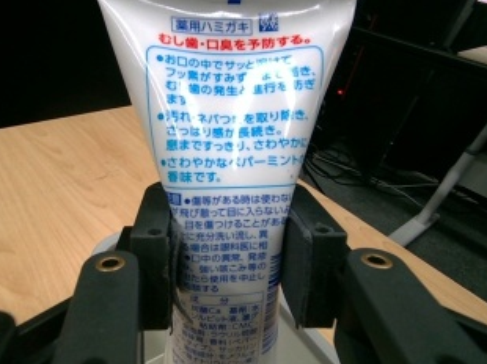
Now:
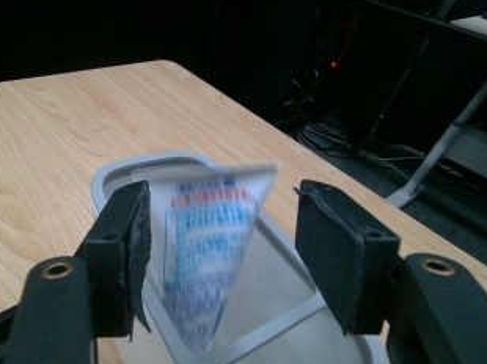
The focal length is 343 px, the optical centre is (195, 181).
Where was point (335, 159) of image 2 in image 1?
[345, 187]
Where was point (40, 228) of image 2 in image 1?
[38, 291]
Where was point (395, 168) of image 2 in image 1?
[408, 196]
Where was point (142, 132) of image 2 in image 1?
[147, 179]
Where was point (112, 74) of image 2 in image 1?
[118, 116]
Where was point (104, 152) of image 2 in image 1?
[108, 203]
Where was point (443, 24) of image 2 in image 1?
[451, 56]
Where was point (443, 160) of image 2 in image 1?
[458, 188]
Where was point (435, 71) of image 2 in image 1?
[444, 98]
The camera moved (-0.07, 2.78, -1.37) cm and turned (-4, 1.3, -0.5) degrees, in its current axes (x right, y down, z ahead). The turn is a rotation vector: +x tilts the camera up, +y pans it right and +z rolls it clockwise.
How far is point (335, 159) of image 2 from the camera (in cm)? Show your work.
Match in image 1: (345, 187)
Lens distortion: small
Corrected for the turn = (345, 187) rotated by (4, -1.3, 0.5) degrees = (336, 164)
Shift in y = 164 - 159 = 5 px, too small to triangulate
Depth ≈ 166.7 cm
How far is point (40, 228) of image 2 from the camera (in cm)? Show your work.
Match in image 1: (38, 291)
Lens distortion: small
Corrected for the turn = (38, 291) rotated by (4, -1.3, 0.5) degrees = (31, 265)
Shift in y = 265 - 228 = 37 px
Pixels from centre = 265 - 181 = 84 px
Depth = (focal length * move down - pixels from centre * move ahead) / shift = (343 * 2.78 - 84 * (-1.37)) / 37 = (953.54 - (-115.08)) / 37 = 1068.62 / 37 = 28.9 cm
